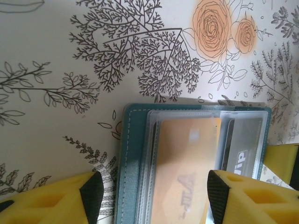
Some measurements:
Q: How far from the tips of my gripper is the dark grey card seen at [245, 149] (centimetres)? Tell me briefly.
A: Close to 9.8 cm.
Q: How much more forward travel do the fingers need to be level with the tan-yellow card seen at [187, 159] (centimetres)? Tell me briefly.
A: Around 1.9 cm to go.
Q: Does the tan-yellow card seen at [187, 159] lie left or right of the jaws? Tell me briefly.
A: Right, that's it.
